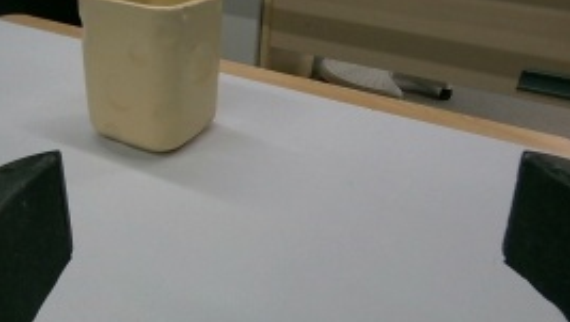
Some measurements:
Input: Kindly provide the distance between the spot at column 445, row 150 and the spot at column 267, row 207. (Unit: m) Number only.
Output: 0.17
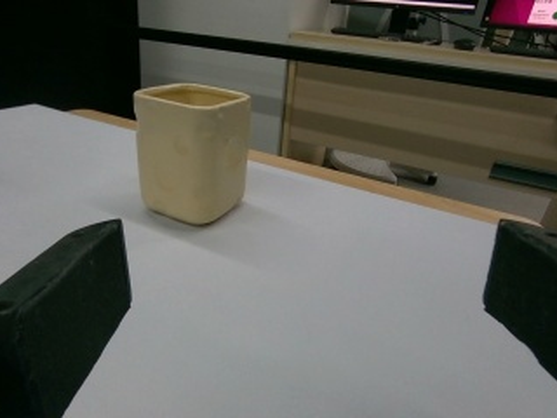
Input: Kindly provide the distance between the spot at column 228, row 281 and the spot at column 333, row 72. (Unit: m) Number only.
Output: 1.30
